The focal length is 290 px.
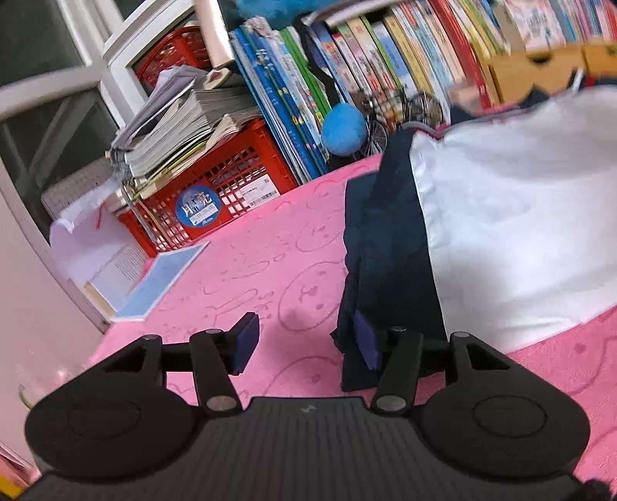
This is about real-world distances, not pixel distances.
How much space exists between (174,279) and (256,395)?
0.30m

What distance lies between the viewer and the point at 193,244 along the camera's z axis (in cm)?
50.0

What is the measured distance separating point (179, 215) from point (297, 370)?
0.43m

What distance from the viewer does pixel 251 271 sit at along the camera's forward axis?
30.1 centimetres

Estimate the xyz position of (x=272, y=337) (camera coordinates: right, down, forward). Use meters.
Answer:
(-0.025, 0.062, 0.198)

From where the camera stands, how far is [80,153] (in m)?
0.45

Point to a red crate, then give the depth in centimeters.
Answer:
(231, 185), 44.7 centimeters

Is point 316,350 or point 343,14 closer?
point 316,350

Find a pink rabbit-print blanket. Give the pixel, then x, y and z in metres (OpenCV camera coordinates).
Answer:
(270,251), at (-0.041, 0.000, 0.317)

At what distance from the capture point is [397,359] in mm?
79

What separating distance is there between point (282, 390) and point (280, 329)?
0.176 ft

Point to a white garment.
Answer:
(521,212)

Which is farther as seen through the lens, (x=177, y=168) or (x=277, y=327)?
(x=177, y=168)

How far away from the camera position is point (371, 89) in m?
0.39

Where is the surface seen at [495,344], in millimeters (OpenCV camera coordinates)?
(84, 42, 103)

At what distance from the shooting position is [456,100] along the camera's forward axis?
0.35 meters

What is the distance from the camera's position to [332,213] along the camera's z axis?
314 millimetres

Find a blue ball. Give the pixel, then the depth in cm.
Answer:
(343,129), 36.7 cm

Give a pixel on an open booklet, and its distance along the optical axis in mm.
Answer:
[154,281], 443 mm

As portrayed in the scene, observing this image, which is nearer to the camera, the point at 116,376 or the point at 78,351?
the point at 116,376

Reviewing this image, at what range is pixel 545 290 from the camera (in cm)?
10.3

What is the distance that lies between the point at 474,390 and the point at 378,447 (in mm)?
30
